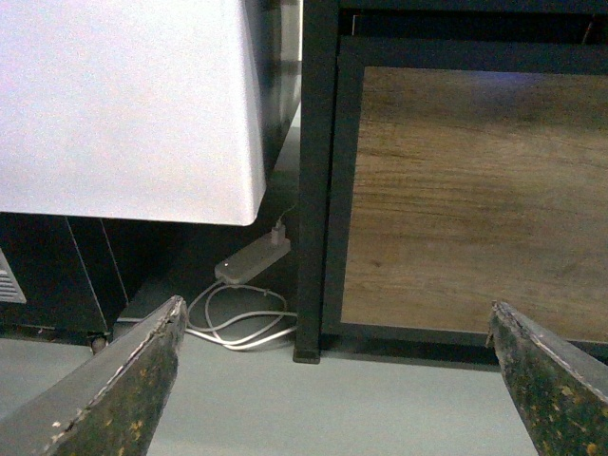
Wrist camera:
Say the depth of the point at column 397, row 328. 63.8 centimeters
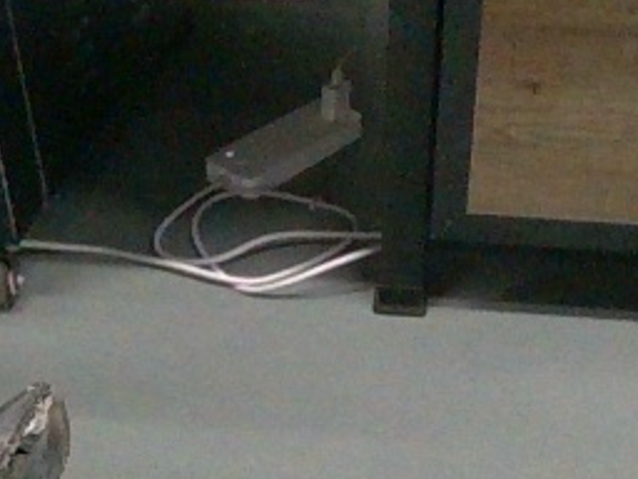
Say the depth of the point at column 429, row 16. 80.2 centimeters
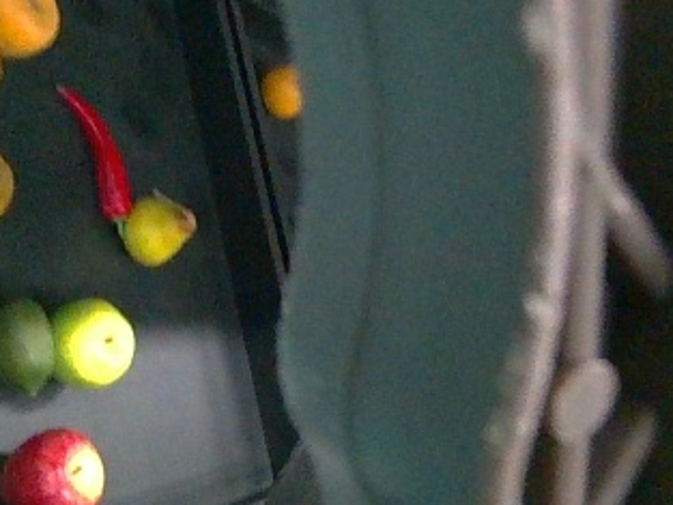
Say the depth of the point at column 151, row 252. 88.7 centimeters
